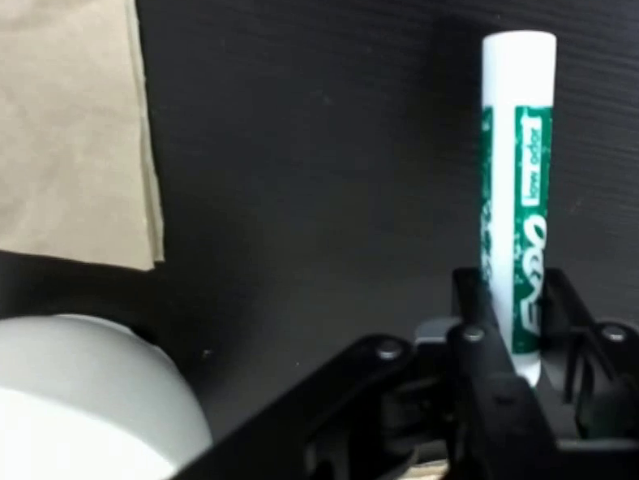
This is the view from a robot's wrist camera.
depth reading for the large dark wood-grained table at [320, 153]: 0.19m
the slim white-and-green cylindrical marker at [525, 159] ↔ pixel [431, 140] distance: 0.05m
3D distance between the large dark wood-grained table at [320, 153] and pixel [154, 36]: 0.06m
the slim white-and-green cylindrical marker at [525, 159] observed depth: 0.14m
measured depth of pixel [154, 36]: 0.18m
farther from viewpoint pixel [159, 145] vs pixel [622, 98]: Pixel [159, 145]
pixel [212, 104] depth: 0.19m
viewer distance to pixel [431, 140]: 0.18m
